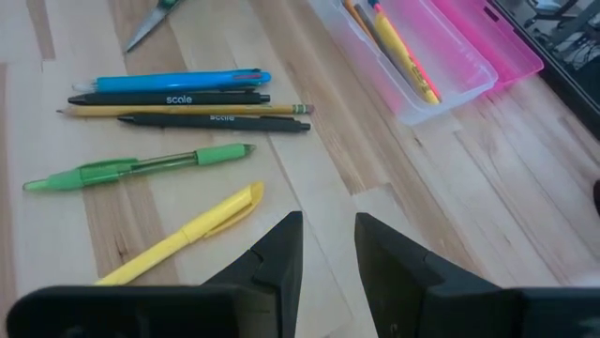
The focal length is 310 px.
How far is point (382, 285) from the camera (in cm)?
8.0
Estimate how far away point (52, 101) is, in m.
0.21
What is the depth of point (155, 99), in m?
0.23
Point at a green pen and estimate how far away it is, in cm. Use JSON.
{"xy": [105, 172], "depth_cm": 19.0}
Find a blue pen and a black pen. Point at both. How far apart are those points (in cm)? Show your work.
Blue pen: pixel (226, 80), depth ~ 25.3 cm
Black pen: pixel (265, 123), depth ~ 24.7 cm
Difference in the image plane ~ 5.0 cm
Depth difference = 25.3 - 24.7 = 0.6 cm
Straight-line distance = sqrt(difference in the image plane**2 + depth difference**2) = sqrt(5.0**2 + 0.6**2) = 5.0 cm
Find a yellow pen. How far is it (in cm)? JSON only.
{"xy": [238, 206], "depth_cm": 20.6}
